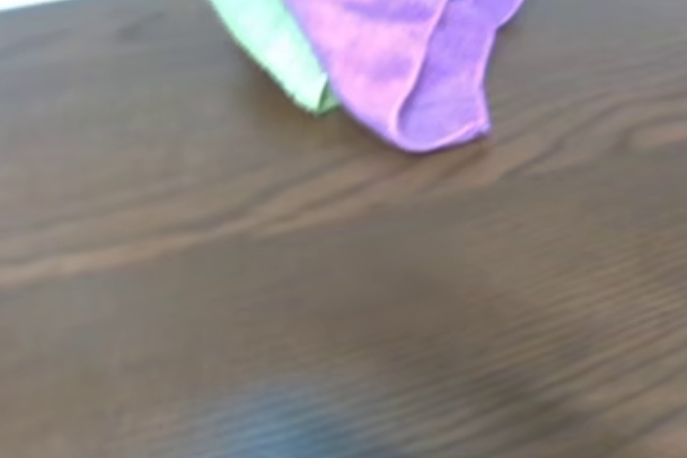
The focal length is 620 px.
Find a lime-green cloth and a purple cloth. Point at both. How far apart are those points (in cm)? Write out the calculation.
Lime-green cloth: pixel (250, 6), depth ≈ 39.2 cm
Purple cloth: pixel (402, 23), depth ≈ 36.2 cm
Difference in the image plane ≈ 9.7 cm
Depth difference = 39.2 − 36.2 = 3.0 cm
Straight-line distance = √(difference in the image plane² + depth difference²) = √(9.7² + 3.0²) = 10.2 cm
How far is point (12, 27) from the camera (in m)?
0.49
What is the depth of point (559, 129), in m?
0.37
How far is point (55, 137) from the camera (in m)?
0.39
